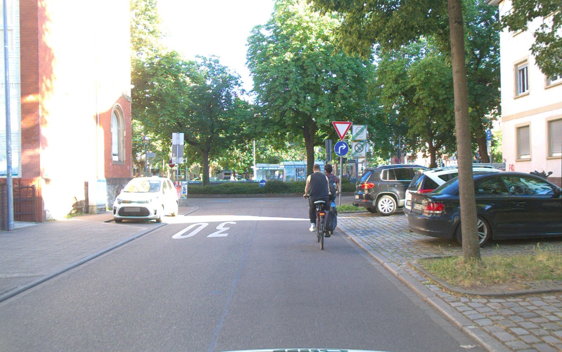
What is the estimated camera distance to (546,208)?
29.9 ft

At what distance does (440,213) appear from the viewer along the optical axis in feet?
30.0

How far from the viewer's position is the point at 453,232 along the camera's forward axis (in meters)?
9.05

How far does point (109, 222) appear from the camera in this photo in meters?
16.0

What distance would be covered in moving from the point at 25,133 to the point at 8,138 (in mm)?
579

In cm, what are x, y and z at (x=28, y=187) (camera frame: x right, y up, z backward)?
(-833, -42, -1530)

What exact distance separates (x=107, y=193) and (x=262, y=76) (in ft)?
70.1

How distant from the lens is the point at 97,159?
20447mm

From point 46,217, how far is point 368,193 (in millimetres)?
10779

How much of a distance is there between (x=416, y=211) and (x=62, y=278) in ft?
22.4

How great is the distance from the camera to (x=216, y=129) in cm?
3943

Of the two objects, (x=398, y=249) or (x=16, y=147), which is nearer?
(x=398, y=249)

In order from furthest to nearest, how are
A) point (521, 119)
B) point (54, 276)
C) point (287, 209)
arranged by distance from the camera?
point (521, 119) → point (287, 209) → point (54, 276)

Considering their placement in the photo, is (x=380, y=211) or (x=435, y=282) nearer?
(x=435, y=282)

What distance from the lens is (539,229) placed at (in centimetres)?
906

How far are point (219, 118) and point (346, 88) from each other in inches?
426

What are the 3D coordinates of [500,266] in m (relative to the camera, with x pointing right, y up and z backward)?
(2.99, -1.23, -6.58)

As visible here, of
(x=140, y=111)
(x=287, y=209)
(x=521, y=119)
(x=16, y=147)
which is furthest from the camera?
(x=140, y=111)

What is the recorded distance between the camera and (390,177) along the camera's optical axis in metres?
16.3

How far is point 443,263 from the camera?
7.21 m

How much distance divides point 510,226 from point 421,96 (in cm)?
1803

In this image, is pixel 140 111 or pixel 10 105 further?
pixel 140 111

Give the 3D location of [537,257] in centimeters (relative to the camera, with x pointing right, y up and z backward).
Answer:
(394, -126, -738)
